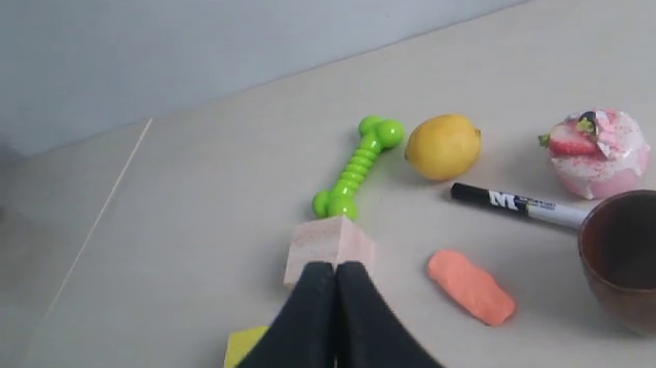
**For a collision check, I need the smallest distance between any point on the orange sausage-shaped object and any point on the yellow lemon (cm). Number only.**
6.7

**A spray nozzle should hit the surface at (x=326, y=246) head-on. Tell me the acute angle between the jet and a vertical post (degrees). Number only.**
1

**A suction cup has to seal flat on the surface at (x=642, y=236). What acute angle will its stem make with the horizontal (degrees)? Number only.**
24

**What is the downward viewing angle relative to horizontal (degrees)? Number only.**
40

